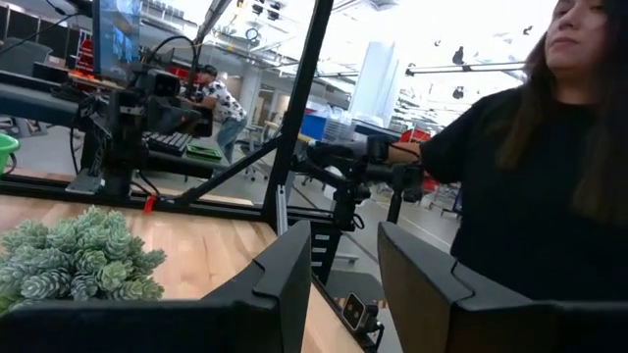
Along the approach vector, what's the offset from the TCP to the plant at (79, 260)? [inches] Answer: Approx. 5.3 inches.
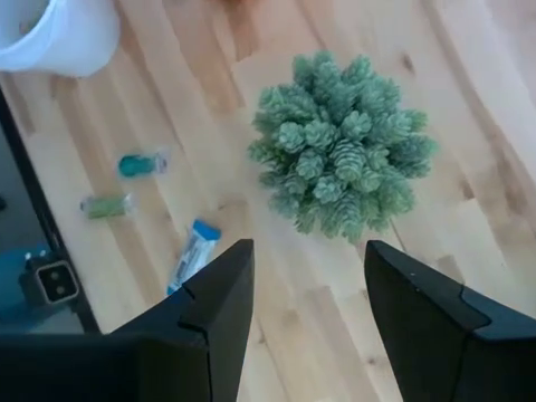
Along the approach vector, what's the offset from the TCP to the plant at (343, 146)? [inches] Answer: Approx. 6.2 inches.
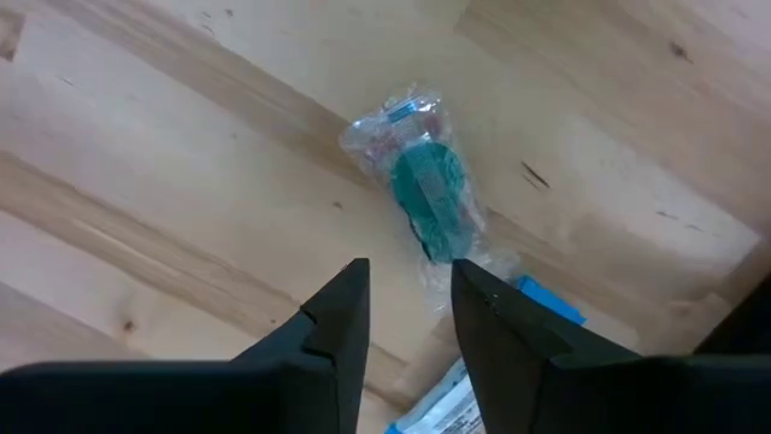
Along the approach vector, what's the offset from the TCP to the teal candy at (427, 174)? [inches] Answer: Approx. 1.4 inches.
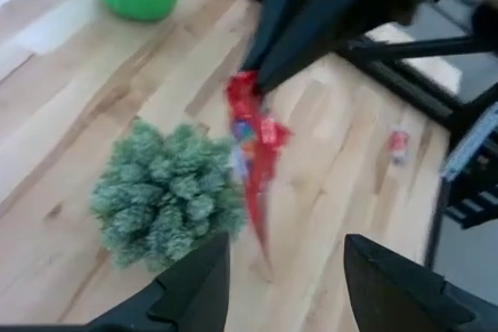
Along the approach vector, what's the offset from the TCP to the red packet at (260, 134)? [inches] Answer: Approx. 1.9 inches.
